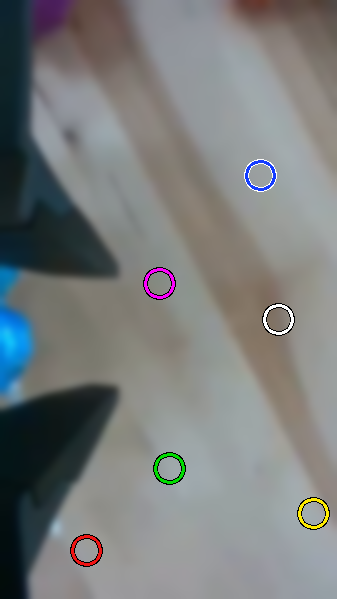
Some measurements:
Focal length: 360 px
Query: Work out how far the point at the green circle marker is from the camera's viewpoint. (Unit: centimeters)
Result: 12.8
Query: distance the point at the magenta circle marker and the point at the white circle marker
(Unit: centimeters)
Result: 4.5
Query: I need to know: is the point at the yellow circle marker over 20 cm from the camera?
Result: no
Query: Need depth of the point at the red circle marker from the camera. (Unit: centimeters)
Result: 12.8
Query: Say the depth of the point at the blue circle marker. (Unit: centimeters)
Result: 13.0
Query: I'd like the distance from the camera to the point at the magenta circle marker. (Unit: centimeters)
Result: 12.9
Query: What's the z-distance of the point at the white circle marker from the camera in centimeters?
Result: 13.0
